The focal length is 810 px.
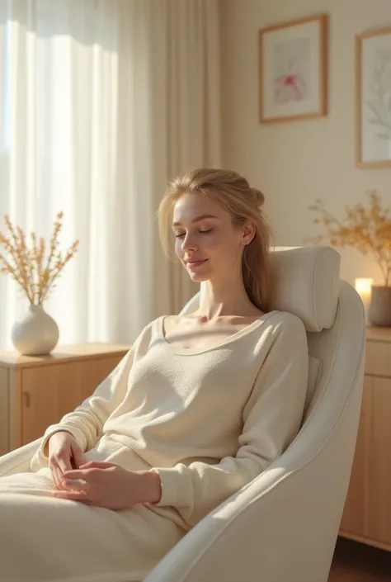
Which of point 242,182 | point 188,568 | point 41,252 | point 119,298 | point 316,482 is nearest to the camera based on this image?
point 188,568

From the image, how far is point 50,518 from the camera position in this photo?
1453mm

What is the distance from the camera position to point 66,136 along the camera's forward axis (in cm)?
325

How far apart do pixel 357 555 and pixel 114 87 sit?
6.88 feet

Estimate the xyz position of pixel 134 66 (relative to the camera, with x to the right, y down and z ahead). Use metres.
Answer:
(-0.26, -0.97, 3.47)

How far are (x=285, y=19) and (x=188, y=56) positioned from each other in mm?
463

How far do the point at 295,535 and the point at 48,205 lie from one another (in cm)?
196

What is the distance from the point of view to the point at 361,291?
318 centimetres

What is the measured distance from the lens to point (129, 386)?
1896 millimetres

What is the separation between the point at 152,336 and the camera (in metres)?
2.00

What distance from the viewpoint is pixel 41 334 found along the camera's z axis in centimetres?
281

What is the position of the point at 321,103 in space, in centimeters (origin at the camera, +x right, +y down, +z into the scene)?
(53, -79, 339)

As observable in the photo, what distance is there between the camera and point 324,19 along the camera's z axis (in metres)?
3.36

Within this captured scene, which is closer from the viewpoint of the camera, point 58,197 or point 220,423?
point 220,423

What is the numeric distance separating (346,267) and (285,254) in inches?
57.3

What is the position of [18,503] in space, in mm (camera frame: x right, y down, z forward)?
(-318, 382, 1448)

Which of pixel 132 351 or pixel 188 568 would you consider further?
pixel 132 351

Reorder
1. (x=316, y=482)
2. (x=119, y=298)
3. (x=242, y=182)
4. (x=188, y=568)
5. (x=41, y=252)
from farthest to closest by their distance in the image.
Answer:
1. (x=119, y=298)
2. (x=41, y=252)
3. (x=242, y=182)
4. (x=316, y=482)
5. (x=188, y=568)

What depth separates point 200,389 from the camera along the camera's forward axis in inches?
68.1

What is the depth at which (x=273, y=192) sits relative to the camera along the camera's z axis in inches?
143

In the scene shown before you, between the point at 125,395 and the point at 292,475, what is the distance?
0.55 meters

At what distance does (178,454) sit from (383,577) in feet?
4.57

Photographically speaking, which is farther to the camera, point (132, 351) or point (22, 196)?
point (22, 196)
